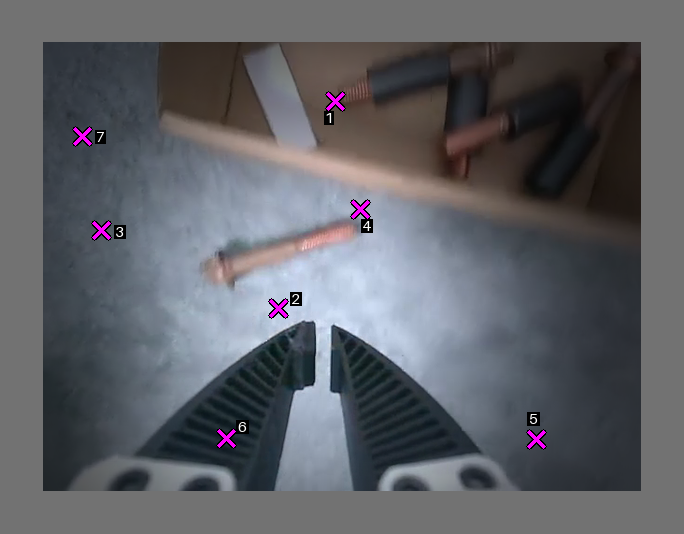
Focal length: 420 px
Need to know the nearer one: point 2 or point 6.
Point 6

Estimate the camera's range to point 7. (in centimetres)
20.0 centimeters

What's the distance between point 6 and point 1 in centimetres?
16.2 centimeters

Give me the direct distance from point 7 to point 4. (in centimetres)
13.6 centimeters

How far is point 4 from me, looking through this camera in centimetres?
20.8 centimeters

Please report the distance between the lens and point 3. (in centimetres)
20.7 centimeters

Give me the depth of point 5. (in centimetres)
23.0 centimeters

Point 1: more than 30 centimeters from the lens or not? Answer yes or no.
No

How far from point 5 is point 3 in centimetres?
25.0 centimeters

